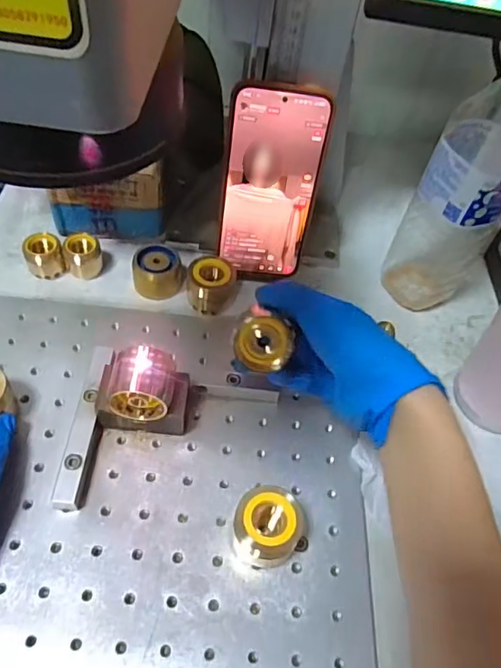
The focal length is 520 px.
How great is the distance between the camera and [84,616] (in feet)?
0.987

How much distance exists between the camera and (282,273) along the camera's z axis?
1.569 feet

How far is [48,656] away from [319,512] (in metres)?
0.180

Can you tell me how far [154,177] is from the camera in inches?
17.71

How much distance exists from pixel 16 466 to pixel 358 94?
0.711 metres

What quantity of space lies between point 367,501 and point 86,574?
189mm

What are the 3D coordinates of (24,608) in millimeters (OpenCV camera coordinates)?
(-130, 158, 300)

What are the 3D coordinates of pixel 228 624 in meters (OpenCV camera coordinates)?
(-0.013, 0.171, 0.306)

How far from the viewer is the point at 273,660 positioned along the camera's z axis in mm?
297

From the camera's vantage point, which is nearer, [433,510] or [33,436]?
[433,510]

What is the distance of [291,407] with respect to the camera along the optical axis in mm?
399

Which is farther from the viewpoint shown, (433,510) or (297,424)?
(297,424)

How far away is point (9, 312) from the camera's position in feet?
1.392

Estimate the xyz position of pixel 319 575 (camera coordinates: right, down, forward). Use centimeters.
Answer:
(4.3, 15.2, 32.7)

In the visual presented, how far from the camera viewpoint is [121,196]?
46.0cm

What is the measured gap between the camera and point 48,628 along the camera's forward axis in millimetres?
295

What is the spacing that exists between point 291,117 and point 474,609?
1.100 feet

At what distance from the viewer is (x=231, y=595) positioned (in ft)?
1.032

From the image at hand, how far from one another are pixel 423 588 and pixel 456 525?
1.57 inches

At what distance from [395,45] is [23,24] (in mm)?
770

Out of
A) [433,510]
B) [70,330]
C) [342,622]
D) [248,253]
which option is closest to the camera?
[433,510]

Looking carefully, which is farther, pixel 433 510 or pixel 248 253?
pixel 248 253

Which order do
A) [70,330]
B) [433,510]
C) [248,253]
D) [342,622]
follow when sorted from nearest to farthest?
[433,510], [342,622], [70,330], [248,253]
